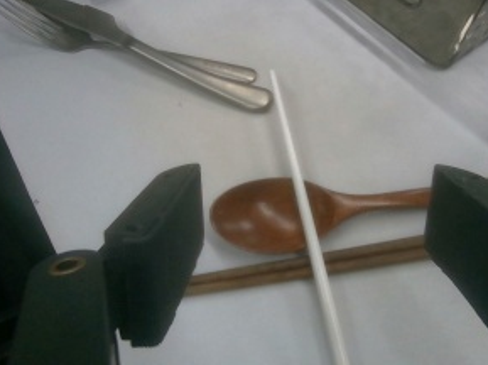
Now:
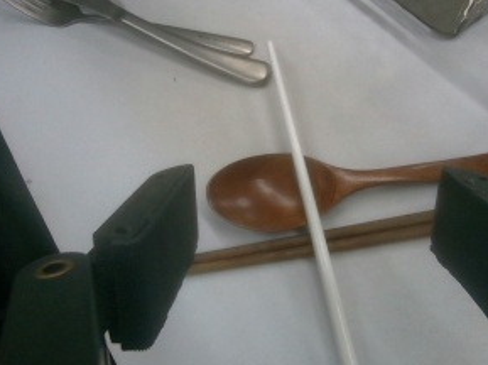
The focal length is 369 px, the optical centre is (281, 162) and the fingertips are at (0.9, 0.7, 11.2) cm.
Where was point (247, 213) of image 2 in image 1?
[248, 235]
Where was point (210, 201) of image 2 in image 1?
[213, 224]
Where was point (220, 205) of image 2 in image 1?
[223, 227]
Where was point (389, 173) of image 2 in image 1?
[385, 198]
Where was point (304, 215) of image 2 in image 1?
[304, 237]
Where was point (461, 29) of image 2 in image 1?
[453, 61]
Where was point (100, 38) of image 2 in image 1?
[109, 63]
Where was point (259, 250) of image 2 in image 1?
[259, 272]
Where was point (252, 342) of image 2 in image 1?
[251, 362]
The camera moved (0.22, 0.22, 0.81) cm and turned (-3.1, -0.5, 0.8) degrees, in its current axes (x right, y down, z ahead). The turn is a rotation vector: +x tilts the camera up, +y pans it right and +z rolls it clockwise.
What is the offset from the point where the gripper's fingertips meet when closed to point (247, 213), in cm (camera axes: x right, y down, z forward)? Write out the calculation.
Same point in image 1: (248, 235)
Lens distortion: small
Corrected for the turn = (248, 235) rotated by (3.1, 0.5, -0.8) degrees = (252, 215)
Shift in x = 252 − 247 = 5 px, too small to triangulate
Depth ≈ 17.8 cm
Right of the camera = (x − centre x) × depth / focal length = (247 − 281) × 17.8 / 369 = -1.6 cm
Down from the camera = (y − centre y) × depth / focal length = (213 − 162) × 17.8 / 369 = 2.5 cm
Offset = (right, down, depth) − fingertips = (-1.6, 2.5, 17.8) − (0.9, 0.7, 11.2) = (-2.5, 1.8, 6.6) cm
Is that point where the fingertips would close? no
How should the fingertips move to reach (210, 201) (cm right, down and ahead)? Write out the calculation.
Same point in image 1: (213, 224)
Lens distortion: small
Corrected for the turn = (213, 224) rotated by (3.1, 0.5, -0.8) degrees = (218, 204)
Shift in x = 218 − 210 = 8 px, too small to triangulate
Depth ≈ 18.0 cm
Right of the camera = (x − centre x) × depth / focal length = (210 − 281) × 18.0 / 369 = -3.5 cm
Down from the camera = (y − centre y) × depth / focal length = (201 − 162) × 18.0 / 369 = 1.9 cm
Offset = (right, down, depth) − fingertips = (-3.5, 1.9, 18.0) − (0.9, 0.7, 11.2) = (-4.4, 1.2, 6.8) cm
Is that point where the fingertips would close? no
